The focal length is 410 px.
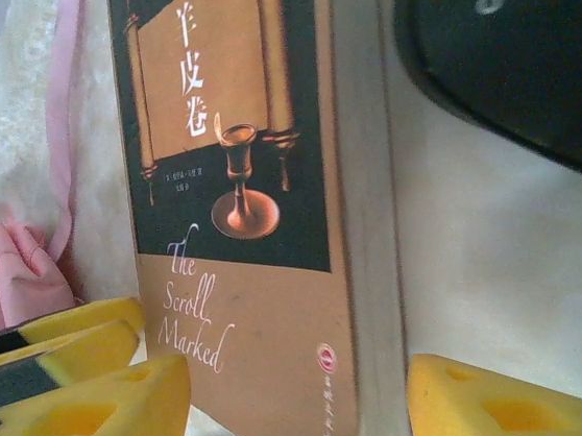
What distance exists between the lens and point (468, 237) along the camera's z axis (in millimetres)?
108

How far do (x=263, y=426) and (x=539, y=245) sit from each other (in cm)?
10.4

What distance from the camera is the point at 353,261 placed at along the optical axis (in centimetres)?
11.0

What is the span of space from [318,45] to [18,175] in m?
0.397

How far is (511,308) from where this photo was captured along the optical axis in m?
0.102

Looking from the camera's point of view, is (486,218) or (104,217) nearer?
(486,218)

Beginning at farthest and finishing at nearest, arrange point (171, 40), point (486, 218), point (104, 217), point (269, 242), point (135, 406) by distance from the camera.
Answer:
point (104, 217), point (171, 40), point (269, 242), point (486, 218), point (135, 406)

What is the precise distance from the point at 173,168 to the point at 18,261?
7.70 inches

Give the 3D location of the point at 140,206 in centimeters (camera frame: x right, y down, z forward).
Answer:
(-7.3, -0.6, 20.0)

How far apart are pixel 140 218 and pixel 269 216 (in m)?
0.098

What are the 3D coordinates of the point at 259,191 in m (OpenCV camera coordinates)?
(-0.010, -0.009, 0.133)

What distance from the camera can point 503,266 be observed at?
10.3cm

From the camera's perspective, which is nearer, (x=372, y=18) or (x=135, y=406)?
(x=135, y=406)

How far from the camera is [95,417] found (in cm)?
7.2

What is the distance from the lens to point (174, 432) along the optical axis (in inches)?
3.31

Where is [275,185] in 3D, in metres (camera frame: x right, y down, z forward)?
(-0.005, -0.010, 0.127)

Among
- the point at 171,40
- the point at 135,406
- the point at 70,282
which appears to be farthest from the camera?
the point at 70,282

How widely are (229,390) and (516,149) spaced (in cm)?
12.6

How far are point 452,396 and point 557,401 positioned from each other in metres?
0.017

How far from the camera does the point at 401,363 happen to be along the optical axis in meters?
0.122

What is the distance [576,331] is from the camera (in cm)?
9.3

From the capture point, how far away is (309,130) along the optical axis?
0.114 meters

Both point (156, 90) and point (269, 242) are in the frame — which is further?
point (156, 90)
